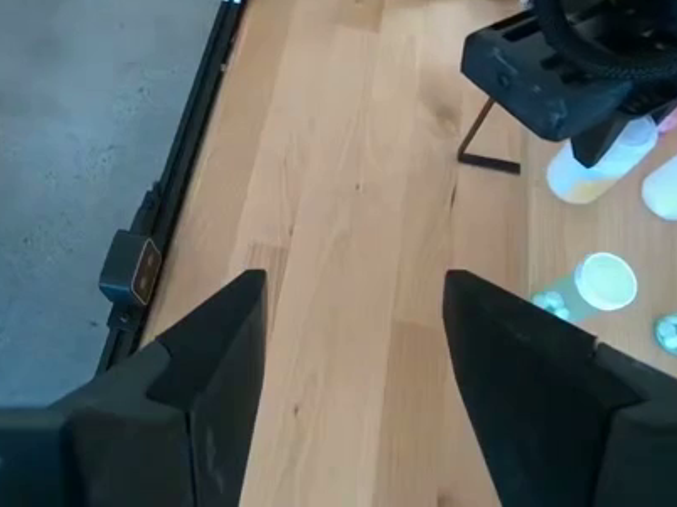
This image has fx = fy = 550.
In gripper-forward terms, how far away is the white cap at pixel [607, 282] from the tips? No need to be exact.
128 mm.

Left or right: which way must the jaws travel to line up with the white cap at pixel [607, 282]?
Right.

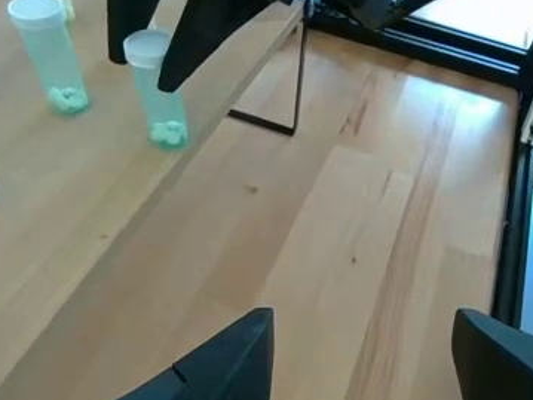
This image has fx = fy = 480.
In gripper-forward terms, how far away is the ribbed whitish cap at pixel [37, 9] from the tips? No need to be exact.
180 mm.

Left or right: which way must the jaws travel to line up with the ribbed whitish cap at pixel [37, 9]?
Left.

